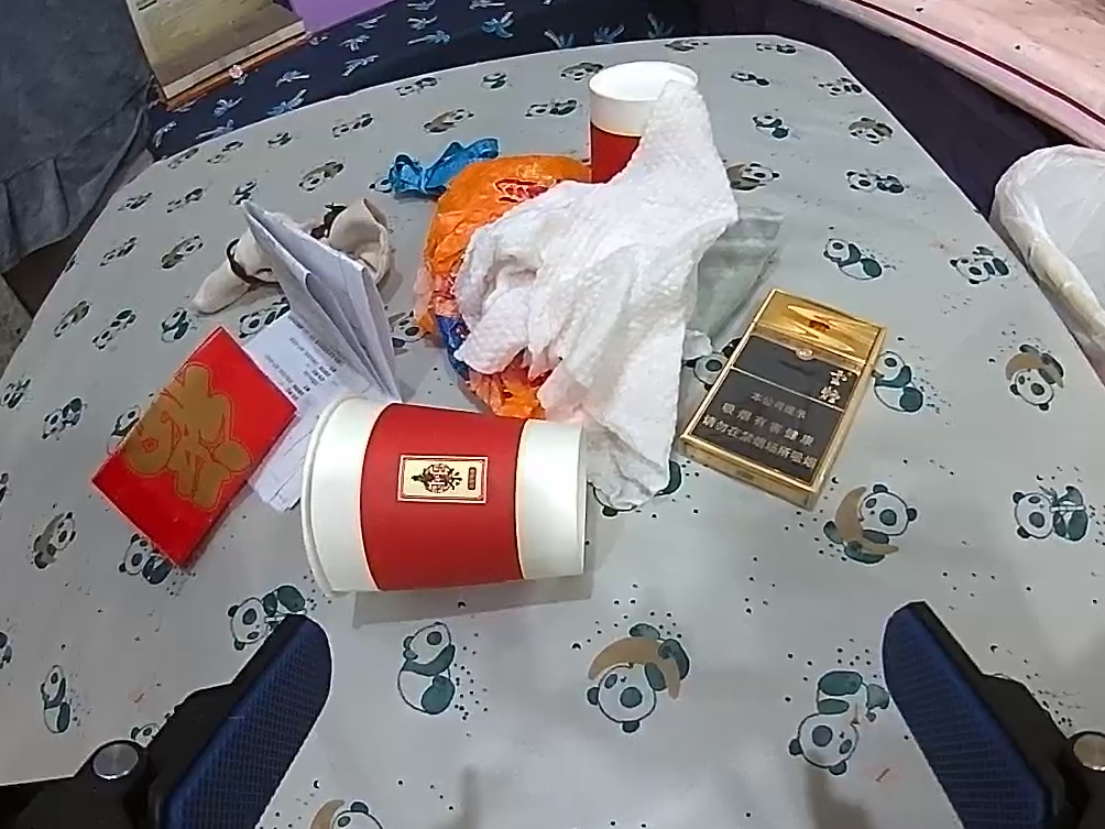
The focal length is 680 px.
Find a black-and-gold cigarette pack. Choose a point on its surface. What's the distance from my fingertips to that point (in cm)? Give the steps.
Where the fingertips would meet: pixel (599, 591), depth ≈ 13.1 cm
Black-and-gold cigarette pack: pixel (784, 396), depth ≈ 26.0 cm
Forward = object depth - fingertip depth = 26.0 - 13.1 = 12.9 cm
Right of the fingertips ≈ 7.2 cm
Down from the fingertips ≈ -4.2 cm
Total distance = √(forward² + right² + down²) = √(12.9² + 7.2² + (-4.2)²) = 15.4 cm
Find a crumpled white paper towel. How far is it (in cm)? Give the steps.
Pixel: (600, 284)
Edge pixels: (472, 242), (696, 303)
Span in pixels = √((696 - 472)² + (303 - 242)²) = 232 px
Real span ≈ 8.9 cm
Depth = focal length · real span / span in pixels = 680 · 8.9 / 232 = 26.1 cm
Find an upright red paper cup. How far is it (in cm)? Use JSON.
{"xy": [627, 113], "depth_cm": 27.7}
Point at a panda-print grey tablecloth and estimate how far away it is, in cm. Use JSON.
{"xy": [710, 802], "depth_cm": 18.1}
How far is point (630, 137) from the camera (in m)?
0.28
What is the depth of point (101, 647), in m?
0.22
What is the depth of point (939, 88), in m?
0.60
